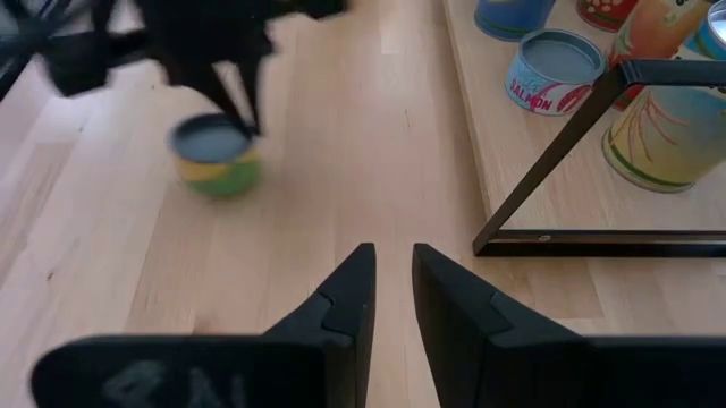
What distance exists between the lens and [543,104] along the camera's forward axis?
0.950 ft

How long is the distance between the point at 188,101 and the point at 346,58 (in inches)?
6.57

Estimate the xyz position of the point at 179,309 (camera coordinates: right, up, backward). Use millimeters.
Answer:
(-125, -72, -247)

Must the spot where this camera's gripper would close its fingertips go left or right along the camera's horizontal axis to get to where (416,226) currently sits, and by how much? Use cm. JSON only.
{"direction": "right", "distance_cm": 3.1}

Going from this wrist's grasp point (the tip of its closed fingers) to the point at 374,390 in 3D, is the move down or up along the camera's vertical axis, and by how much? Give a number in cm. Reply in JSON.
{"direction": "down", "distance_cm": 9.5}

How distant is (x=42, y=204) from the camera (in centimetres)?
29.1

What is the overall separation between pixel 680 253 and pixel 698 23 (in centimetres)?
15.9

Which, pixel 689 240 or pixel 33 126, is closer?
pixel 689 240

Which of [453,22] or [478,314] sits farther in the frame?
[453,22]

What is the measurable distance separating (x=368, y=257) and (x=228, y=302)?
19.0 centimetres

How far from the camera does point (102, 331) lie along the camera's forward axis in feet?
0.78

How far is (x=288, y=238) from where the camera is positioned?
278mm

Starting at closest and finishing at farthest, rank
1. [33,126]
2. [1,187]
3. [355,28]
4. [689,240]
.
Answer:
1. [689,240]
2. [1,187]
3. [33,126]
4. [355,28]

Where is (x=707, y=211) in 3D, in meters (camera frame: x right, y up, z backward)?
(0.236, -0.005, -0.250)

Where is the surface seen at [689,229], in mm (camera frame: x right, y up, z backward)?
(219, -17, -244)

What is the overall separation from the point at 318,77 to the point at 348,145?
0.10 metres

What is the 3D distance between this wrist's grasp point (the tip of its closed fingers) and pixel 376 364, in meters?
0.15

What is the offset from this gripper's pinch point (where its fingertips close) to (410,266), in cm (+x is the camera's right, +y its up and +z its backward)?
(2.3, -2.7, -15.9)

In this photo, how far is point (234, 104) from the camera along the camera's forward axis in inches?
10.60

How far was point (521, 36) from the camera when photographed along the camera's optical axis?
34.0 centimetres

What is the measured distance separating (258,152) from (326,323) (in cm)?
28.4

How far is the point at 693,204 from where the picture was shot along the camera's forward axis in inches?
9.94

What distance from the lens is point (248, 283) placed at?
0.26 m

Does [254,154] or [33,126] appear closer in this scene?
[254,154]

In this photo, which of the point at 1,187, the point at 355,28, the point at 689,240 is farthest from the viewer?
the point at 355,28

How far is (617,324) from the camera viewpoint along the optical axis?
0.25 metres

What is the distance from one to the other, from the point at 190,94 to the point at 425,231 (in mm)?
268
